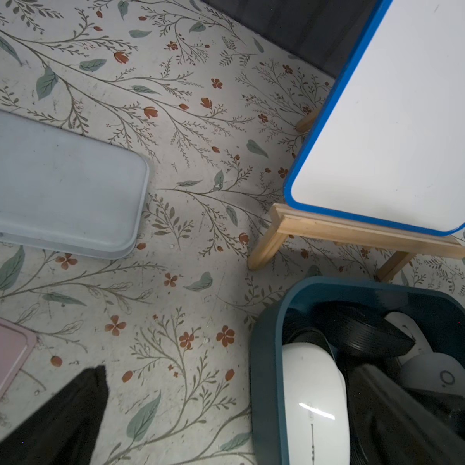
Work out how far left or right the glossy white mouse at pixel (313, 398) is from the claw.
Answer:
6.2 centimeters right
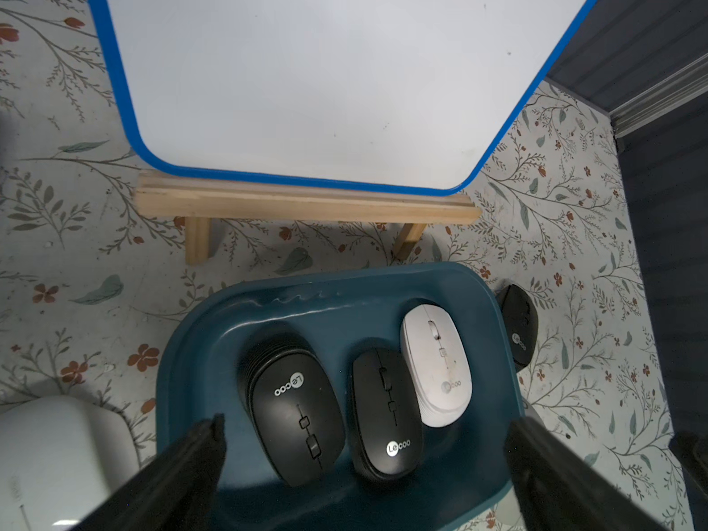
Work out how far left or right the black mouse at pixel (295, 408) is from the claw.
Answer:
4.5 centimeters left
